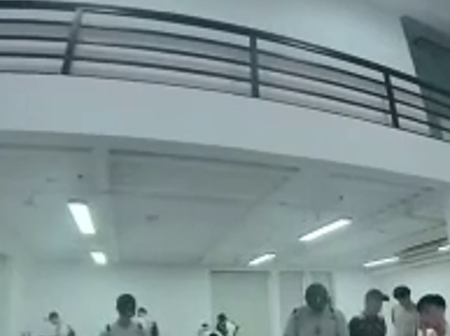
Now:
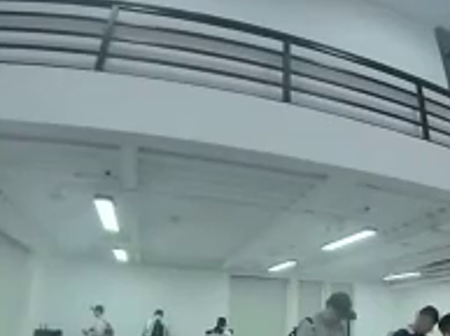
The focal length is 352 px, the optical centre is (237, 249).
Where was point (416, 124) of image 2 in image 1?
[385, 113]
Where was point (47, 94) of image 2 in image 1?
[15, 101]
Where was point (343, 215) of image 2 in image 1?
[318, 206]
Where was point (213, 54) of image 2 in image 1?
[180, 53]
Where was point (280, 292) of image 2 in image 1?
[261, 285]
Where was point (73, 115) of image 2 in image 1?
[42, 121]
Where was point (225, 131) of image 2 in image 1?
[194, 129]
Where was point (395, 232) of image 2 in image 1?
[370, 219]
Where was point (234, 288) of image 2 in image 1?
[215, 283]
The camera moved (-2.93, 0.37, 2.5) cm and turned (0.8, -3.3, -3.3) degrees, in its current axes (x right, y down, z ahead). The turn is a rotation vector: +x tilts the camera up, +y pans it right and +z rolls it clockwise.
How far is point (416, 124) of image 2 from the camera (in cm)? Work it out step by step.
Same point in image 1: (385, 113)
Lens distortion: too large to triangulate
Depth ~ 353.9 cm
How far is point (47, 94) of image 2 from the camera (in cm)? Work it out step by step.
Same point in image 1: (15, 101)
Lens distortion: too large to triangulate
Depth ~ 237.4 cm
